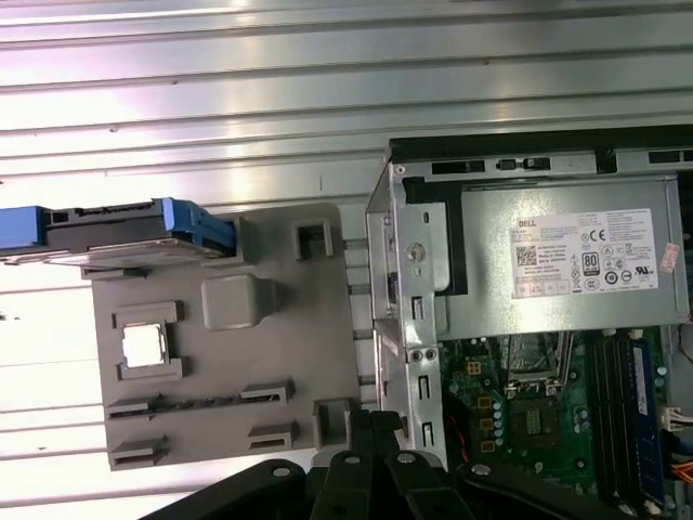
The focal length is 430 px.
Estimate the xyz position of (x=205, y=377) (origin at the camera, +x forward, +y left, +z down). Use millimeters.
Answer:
(362, 118, 94)

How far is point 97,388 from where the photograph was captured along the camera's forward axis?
0.369 metres

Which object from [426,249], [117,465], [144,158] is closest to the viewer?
[426,249]

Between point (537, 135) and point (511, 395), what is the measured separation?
9.05 inches

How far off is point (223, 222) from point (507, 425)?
28.2cm

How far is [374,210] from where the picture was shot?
354mm

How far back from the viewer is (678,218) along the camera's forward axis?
224 mm

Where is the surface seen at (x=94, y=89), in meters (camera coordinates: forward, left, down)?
(0.381, 0.224, -0.159)

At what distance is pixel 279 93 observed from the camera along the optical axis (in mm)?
383

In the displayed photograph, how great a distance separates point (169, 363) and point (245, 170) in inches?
6.95

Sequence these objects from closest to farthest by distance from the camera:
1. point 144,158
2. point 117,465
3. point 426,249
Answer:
point 426,249, point 117,465, point 144,158

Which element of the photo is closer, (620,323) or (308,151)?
(620,323)

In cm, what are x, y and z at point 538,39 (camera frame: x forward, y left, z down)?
(39.1, -17.9, -20.9)

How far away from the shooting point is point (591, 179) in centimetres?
22.2

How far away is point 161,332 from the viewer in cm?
35.3

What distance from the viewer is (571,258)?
0.222m

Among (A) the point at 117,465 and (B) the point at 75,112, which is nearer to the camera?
(A) the point at 117,465

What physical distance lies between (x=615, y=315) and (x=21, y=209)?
31.1 cm

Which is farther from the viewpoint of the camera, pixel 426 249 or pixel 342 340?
pixel 342 340

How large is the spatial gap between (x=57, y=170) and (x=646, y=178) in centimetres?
44.4

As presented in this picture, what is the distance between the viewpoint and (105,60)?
0.382m

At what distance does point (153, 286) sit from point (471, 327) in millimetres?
270

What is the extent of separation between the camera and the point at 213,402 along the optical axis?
35.9 centimetres
